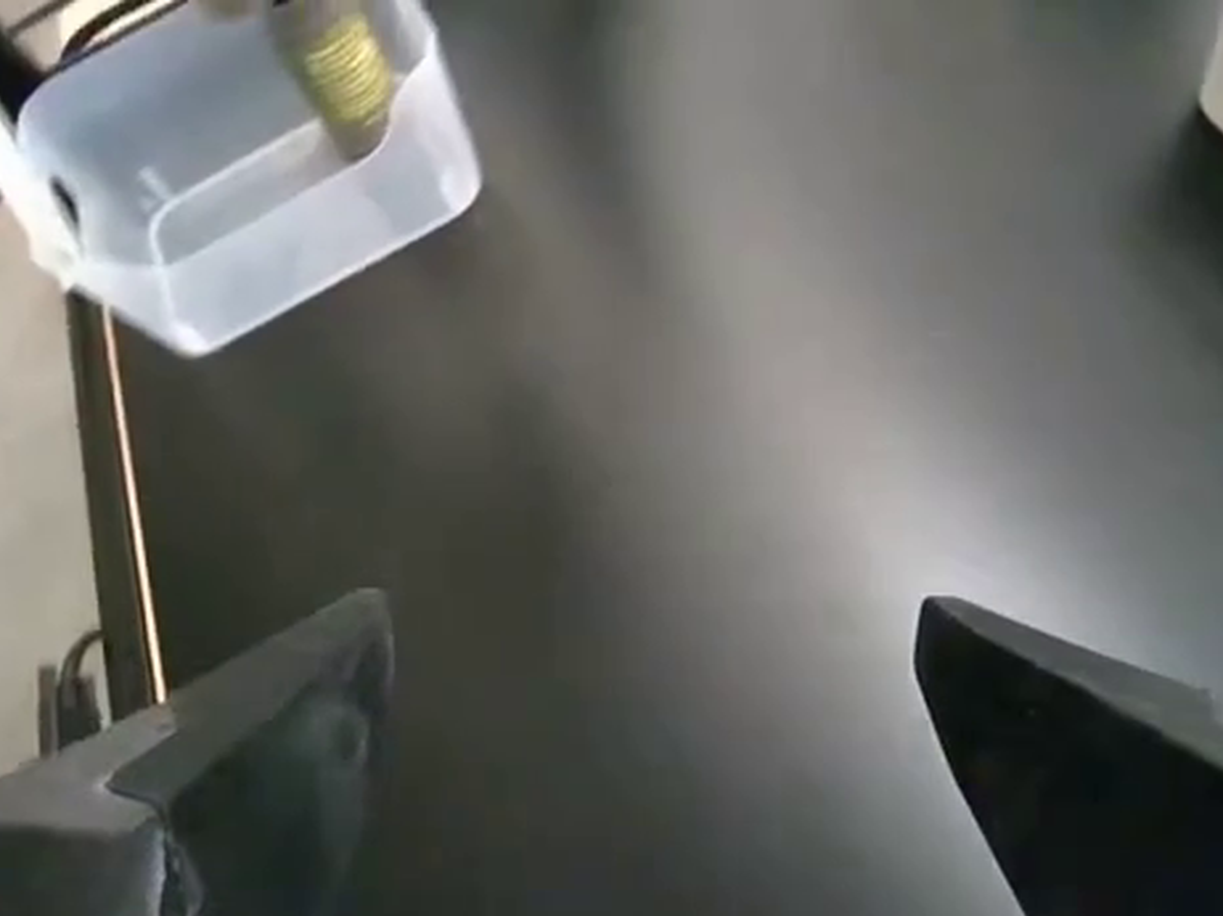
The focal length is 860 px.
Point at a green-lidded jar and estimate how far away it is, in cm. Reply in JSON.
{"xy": [342, 70], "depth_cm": 41.7}
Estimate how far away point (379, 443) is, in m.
0.381
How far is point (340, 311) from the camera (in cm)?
42.5
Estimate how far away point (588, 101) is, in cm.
44.4
